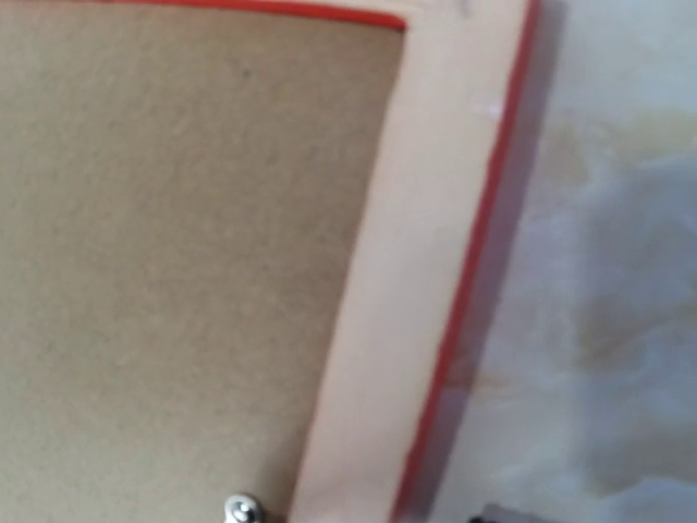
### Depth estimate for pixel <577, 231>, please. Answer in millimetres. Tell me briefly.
In camera coordinates, pixel <577, 231> has a depth of 87 millimetres.

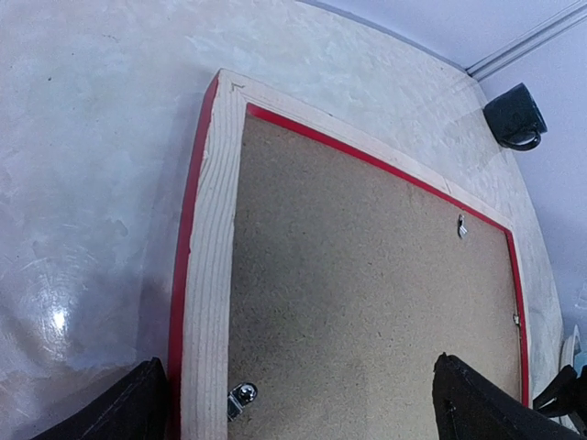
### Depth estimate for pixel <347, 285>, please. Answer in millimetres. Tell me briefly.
In camera coordinates, pixel <347, 285> has a depth of 141 millimetres.

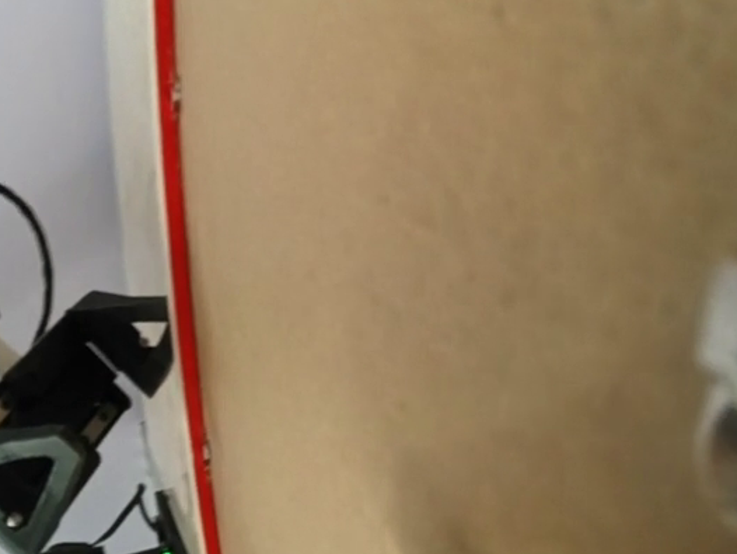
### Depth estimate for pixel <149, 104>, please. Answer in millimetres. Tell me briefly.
In camera coordinates, pixel <149, 104> has a depth of 461 millimetres.

